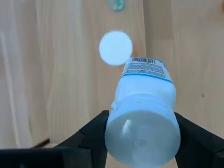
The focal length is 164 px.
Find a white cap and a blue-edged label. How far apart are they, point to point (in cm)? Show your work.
White cap: at (116, 48), depth ≈ 21.6 cm
Blue-edged label: at (145, 67), depth ≈ 11.6 cm
Gap in the image plane ≈ 5.0 cm
Depth gap = 21.6 - 11.6 = 10.0 cm
Total distance = sqrt(gap in the image plane^2 + depth gap^2) = sqrt(5.0^2 + 10.0^2) = 11.2 cm
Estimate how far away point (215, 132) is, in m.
0.31
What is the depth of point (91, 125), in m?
0.08
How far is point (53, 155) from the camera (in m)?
0.04
